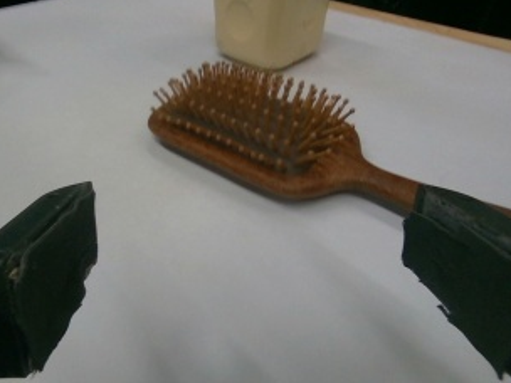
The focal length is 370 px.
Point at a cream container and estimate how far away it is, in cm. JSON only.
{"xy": [271, 10], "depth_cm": 28.5}
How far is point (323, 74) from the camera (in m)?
0.319
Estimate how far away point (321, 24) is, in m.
0.325
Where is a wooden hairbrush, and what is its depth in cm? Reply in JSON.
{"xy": [261, 126], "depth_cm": 20.7}
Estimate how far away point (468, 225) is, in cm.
7.0
